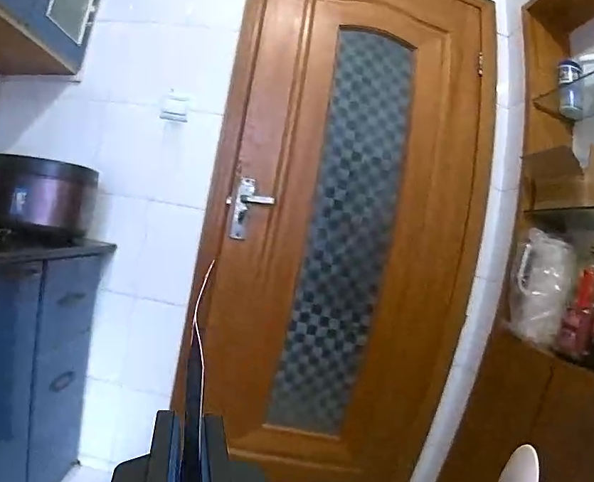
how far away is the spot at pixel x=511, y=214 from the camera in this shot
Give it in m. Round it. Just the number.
1.3

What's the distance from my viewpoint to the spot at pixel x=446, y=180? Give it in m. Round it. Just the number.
1.4

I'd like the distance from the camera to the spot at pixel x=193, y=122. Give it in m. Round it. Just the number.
1.3

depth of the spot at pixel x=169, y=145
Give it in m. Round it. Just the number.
1.3

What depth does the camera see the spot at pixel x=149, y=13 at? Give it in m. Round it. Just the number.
1.3

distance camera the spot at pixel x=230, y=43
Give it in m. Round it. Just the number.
1.3

